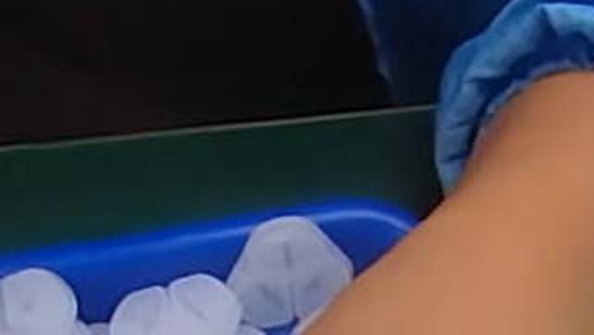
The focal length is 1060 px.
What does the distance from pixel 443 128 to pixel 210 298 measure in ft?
0.28

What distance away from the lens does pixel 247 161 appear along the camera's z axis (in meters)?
0.41

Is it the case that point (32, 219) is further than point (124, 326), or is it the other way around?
point (32, 219)

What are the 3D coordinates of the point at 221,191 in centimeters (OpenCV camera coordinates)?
(-2.9, 0.9, 41.6)

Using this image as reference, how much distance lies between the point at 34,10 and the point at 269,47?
8.5 centimetres

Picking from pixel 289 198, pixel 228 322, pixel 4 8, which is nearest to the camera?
pixel 228 322

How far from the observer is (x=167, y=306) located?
1.025 ft

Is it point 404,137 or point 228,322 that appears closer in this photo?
point 228,322

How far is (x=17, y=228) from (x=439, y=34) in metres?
0.17

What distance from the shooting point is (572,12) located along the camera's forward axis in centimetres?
28.2

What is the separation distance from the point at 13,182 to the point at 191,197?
0.216 feet

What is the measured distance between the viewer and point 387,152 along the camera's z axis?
40.9 centimetres

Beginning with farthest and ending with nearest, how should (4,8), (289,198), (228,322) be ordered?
(289,198), (4,8), (228,322)

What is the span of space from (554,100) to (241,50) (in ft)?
0.50

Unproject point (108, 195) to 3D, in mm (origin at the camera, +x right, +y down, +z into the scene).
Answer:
(-72, 11, 411)

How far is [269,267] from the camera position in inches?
12.38

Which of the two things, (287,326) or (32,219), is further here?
(32,219)

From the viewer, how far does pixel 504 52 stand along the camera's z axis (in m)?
0.30

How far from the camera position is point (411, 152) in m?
0.41

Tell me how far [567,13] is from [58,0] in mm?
185

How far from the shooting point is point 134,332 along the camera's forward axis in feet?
1.02

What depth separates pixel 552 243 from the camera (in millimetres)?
241

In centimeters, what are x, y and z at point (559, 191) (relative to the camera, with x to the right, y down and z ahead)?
(6.3, 0.6, 25.1)
